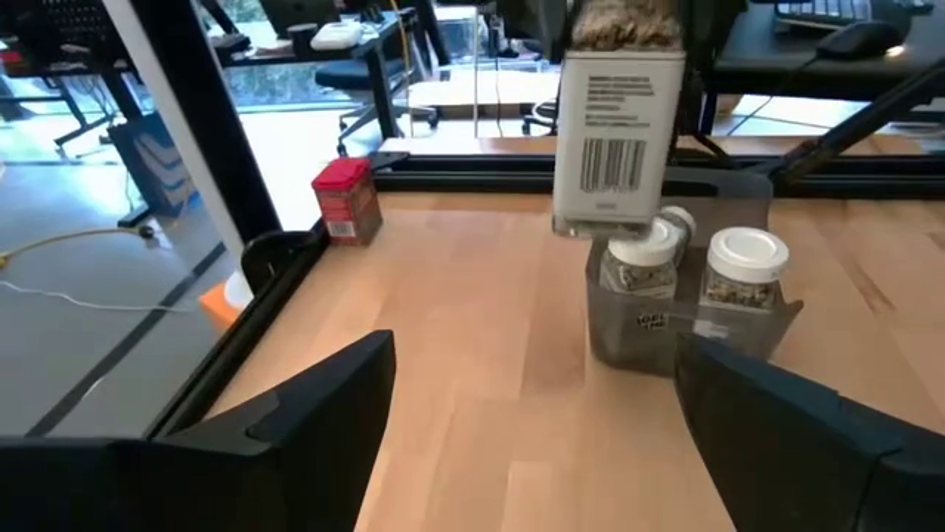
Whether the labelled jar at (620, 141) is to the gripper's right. Yes.
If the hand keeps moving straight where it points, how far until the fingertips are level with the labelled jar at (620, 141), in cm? Approx. 9.6 cm.
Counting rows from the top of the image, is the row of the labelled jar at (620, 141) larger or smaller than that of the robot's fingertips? Smaller.
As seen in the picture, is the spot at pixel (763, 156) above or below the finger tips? Above.
